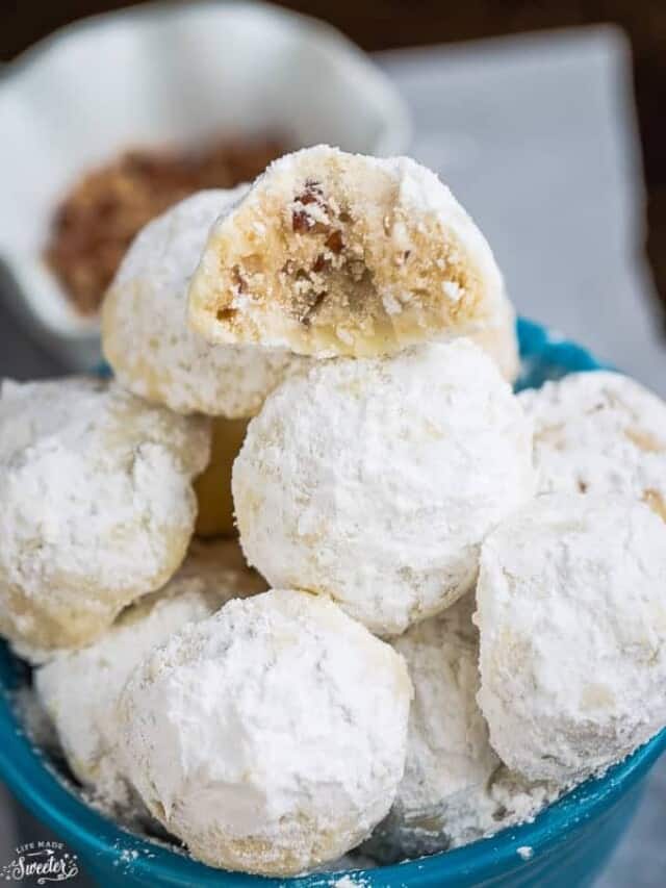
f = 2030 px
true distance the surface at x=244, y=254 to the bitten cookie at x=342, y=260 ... 1.3 centimetres.
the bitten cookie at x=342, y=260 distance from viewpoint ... 24.9 centimetres.
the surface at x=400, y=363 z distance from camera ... 25.1 centimetres.
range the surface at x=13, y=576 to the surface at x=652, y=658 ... 8.3 centimetres.
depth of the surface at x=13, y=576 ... 26.5 centimetres.
